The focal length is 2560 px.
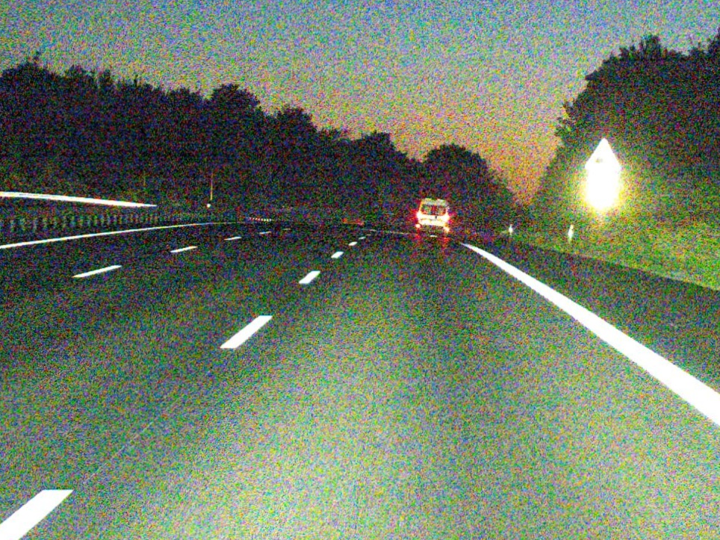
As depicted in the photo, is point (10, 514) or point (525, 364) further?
point (525, 364)

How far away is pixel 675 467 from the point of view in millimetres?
14093

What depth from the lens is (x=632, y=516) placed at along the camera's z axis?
11.9 meters

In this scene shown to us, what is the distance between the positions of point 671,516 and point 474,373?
926 cm

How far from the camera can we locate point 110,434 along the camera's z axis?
15.7 meters

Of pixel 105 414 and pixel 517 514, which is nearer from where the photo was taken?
pixel 517 514

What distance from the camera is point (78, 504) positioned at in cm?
1226

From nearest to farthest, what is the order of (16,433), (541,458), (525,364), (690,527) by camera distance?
1. (690,527)
2. (541,458)
3. (16,433)
4. (525,364)

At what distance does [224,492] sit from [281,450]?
2019 mm

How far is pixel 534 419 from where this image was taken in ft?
55.9

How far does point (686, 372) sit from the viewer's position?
70.1 feet

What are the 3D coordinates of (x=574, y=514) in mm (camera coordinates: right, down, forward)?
(1011, 1145, 12019)

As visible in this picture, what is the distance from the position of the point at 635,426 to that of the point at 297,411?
2.34m

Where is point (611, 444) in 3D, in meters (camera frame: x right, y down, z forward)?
(1.51, 1.04, 15.37)

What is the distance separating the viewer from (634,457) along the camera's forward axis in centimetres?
1459

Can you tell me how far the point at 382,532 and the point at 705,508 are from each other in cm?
187

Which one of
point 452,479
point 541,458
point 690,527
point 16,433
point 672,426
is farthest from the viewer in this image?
point 672,426

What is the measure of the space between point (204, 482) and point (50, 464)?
3.97 feet

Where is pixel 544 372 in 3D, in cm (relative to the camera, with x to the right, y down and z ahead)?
(154, 85, 2131)

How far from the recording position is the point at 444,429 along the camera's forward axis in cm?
1637

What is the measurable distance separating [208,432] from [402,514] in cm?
430

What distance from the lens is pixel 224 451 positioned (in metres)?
14.8

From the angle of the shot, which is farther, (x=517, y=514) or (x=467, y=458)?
(x=467, y=458)
